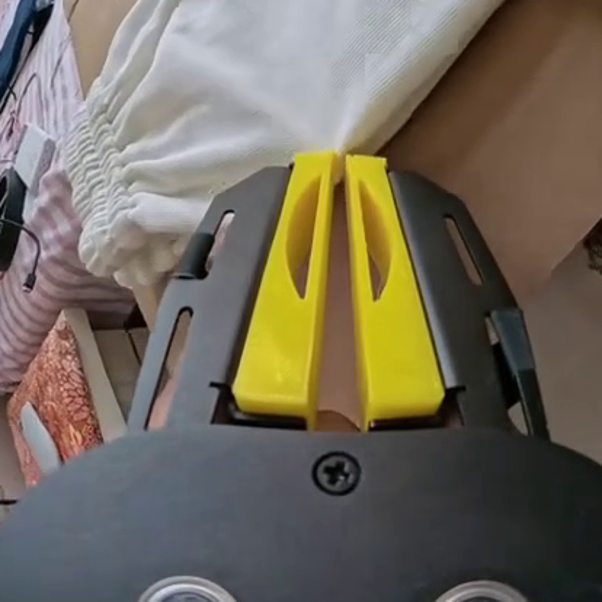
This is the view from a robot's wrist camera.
**Question:** which is deeper the point at (26, 2) or the point at (124, 146)
Reply in plain English.
**Answer:** Given the point at (26, 2) and the point at (124, 146), the farther one from the lens is the point at (26, 2).

**Question:** Which object, the point at (37, 3) or the point at (191, 195), has more distance to the camera? Reply in plain English.
**Answer:** As for the point at (37, 3) and the point at (191, 195), the farther away is the point at (37, 3).

**Question:** Where along the depth axis is the point at (181, 67), counting from the camera? Reply in plain English.
**Answer:** The estimated depth of the point at (181, 67) from the camera is 32.5 cm.

**Question:** I want to know how far the point at (250, 60) is from the point at (181, 67). Reply in plain English.
**Answer:** The estimated distance from the point at (181, 67) to the point at (250, 60) is 7.7 cm.

